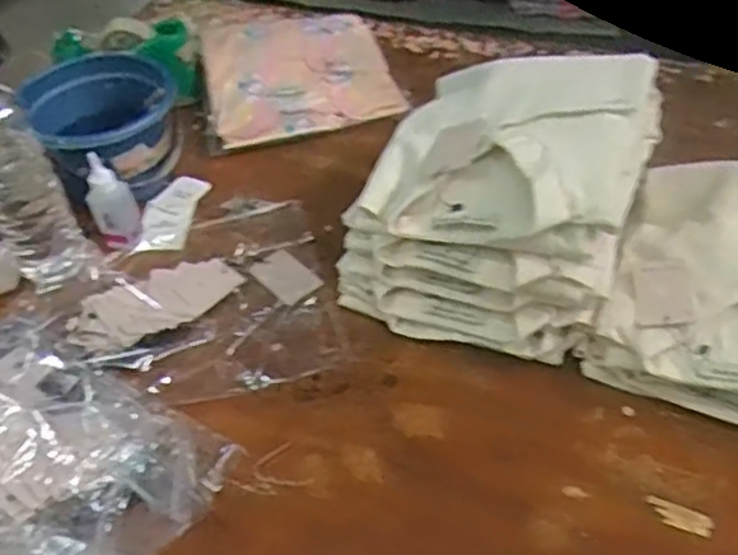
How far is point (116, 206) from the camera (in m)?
0.89
